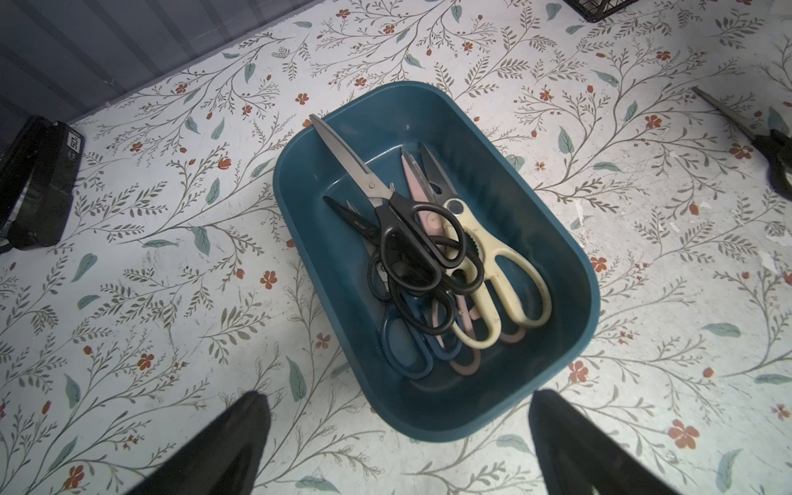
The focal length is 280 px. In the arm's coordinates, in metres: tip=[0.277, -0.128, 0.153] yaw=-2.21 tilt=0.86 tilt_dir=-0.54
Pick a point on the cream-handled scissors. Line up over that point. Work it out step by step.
Cream-handled scissors: pixel (493, 248)
Where the gripper would land: (416, 382)
Offset right in the image ≈ 0.069 m
Offset up in the image ≈ 0.097 m
Image right, in the arm's axes = (cos(yaw), sin(yaw)) = (cos(-2.21), sin(-2.21)) = (-0.597, -0.803)
Image up, in the arm's axes = (-sin(yaw), cos(yaw)) = (0.803, -0.597)
Move = offset right × image right + offset up × image up = 0.069 × (-0.597, -0.803) + 0.097 × (0.803, -0.597) = (0.037, -0.113) m
Goal = tip + move = (0.277, -0.128) + (0.037, -0.113) = (0.314, -0.241) m
Distance to move = √(0.037² + (-0.113)²) = 0.119 m
Lined up to begin with (within 0.02 m)? 0.119 ≥ 0.02, so no
